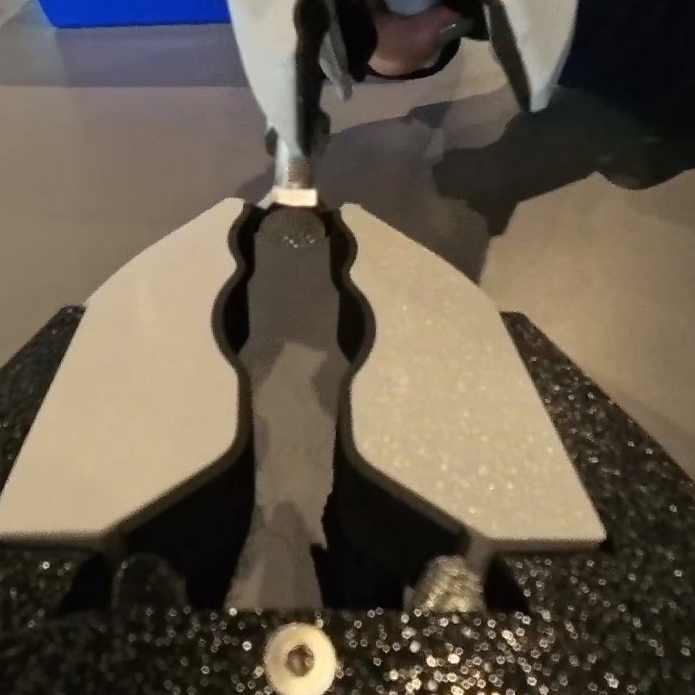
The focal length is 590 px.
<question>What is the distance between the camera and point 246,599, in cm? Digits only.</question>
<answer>16.5</answer>
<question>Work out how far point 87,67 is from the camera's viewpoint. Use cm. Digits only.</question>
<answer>32.9</answer>
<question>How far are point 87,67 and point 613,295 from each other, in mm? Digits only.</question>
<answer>318</answer>
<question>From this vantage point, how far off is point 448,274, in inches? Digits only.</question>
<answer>4.1</answer>
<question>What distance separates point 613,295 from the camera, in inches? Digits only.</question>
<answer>8.5</answer>
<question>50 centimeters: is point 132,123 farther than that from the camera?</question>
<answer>No.</answer>
